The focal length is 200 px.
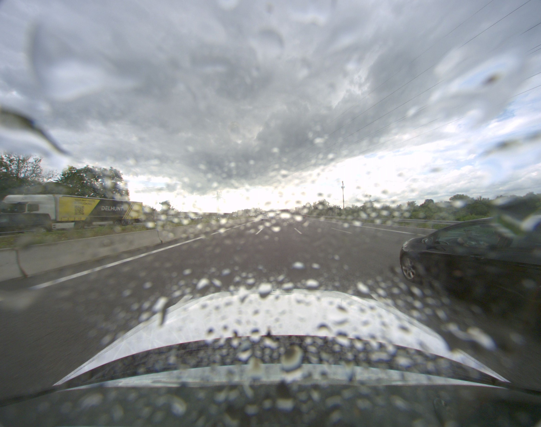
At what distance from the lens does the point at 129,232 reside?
9.95 m

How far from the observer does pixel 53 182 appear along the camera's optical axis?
39447 millimetres

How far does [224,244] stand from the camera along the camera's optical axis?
35.0 ft

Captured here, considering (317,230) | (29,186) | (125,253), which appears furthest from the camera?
(29,186)

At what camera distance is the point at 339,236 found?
1335 cm

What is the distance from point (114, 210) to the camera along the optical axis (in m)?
29.8

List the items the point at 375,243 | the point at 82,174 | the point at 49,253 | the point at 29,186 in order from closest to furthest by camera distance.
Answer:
the point at 49,253
the point at 375,243
the point at 29,186
the point at 82,174

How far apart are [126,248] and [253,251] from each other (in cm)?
551

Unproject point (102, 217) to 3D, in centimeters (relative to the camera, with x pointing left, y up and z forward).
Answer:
(2342, -77, 2765)

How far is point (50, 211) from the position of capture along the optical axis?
70.4 ft

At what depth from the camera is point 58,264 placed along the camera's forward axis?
6004 millimetres

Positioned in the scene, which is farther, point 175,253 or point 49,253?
point 175,253

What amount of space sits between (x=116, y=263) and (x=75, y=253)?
4.53 feet

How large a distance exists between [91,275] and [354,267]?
23.7 feet

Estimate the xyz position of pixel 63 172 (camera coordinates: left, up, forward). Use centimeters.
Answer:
(3918, 731, 3759)

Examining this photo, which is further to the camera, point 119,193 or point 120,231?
point 119,193

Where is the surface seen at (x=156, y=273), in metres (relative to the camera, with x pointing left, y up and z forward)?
(3.21, -1.66, 5.50)

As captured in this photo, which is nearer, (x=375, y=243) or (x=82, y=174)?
(x=375, y=243)

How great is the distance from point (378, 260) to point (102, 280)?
7.56 metres

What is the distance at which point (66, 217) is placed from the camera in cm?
2299

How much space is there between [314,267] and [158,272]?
434 cm

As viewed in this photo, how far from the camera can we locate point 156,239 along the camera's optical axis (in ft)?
35.8

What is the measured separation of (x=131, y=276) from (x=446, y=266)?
6861mm
